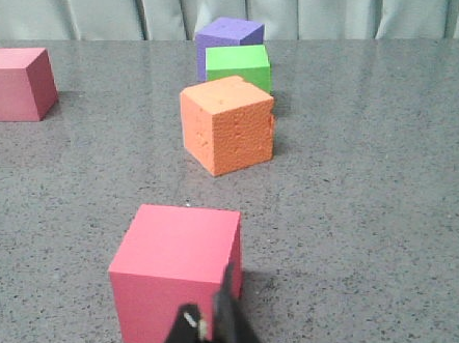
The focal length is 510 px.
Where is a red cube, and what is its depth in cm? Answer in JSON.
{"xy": [12, 78], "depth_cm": 52.5}
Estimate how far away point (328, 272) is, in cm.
34.2
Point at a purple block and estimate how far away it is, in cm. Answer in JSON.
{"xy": [225, 31], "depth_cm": 57.9}
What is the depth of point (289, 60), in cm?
65.9
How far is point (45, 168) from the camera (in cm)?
47.2
